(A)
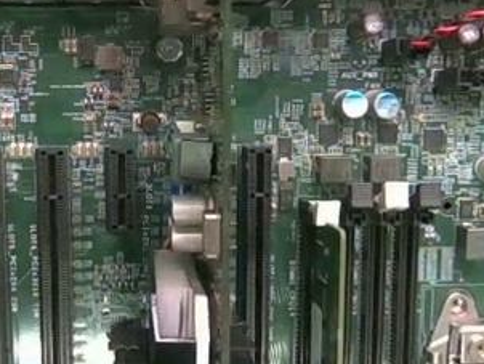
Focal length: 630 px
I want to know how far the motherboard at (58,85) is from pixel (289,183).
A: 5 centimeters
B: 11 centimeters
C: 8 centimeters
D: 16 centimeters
C
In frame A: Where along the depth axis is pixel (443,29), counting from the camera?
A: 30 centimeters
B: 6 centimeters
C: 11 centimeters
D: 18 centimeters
D
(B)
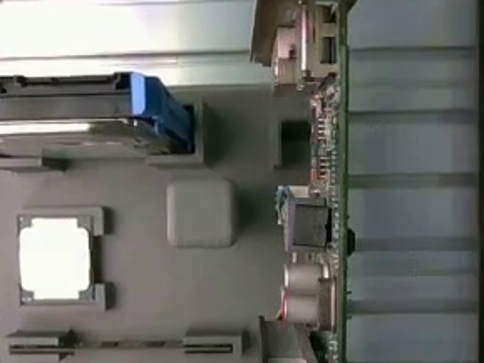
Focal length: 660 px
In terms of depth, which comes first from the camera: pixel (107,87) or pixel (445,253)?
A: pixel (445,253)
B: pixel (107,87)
B
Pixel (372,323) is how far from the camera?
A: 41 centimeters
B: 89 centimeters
A
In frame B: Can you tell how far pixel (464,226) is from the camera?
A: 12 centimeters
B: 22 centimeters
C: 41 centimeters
C
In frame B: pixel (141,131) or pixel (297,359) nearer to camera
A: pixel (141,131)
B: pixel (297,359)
B
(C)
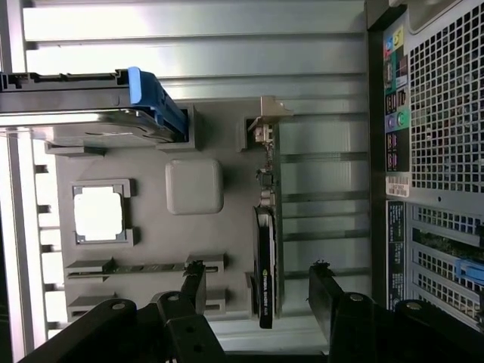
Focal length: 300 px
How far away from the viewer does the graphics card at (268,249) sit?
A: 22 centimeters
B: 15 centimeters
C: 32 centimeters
A
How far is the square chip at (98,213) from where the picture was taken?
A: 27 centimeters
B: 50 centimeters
A
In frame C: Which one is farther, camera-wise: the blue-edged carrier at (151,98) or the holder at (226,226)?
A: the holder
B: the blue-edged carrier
A
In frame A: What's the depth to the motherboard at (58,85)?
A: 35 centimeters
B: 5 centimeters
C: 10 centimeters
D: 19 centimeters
D
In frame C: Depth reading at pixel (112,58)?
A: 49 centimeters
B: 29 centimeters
B
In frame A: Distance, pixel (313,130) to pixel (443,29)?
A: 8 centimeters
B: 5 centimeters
B
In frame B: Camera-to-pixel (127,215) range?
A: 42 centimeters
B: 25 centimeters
A
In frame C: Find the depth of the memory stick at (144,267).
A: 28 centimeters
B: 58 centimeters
A
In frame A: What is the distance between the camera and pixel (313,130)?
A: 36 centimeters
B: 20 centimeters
B
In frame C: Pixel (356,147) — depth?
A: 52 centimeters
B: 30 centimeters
B
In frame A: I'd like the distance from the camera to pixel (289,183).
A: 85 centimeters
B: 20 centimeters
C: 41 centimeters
B
